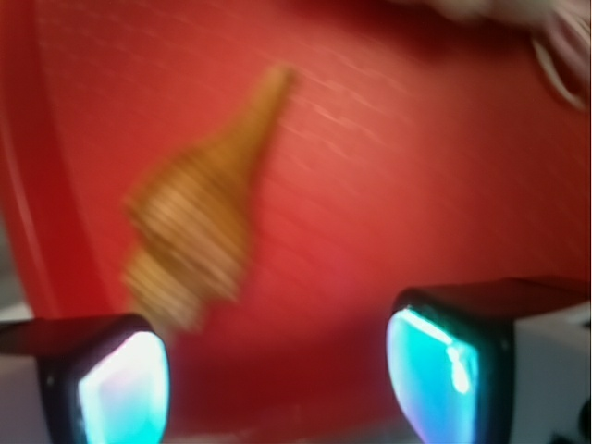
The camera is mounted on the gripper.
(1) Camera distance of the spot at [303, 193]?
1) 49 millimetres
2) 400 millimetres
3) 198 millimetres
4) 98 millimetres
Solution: 4
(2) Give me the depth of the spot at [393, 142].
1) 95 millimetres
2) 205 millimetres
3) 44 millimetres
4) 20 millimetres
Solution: 1
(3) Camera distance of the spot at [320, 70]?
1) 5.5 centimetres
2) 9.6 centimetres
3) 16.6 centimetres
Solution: 2
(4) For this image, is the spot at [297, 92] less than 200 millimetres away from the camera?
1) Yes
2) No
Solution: 1
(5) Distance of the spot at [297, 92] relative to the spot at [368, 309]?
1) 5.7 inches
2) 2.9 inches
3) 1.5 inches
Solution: 2
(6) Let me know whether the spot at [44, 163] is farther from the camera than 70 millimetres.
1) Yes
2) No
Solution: 1
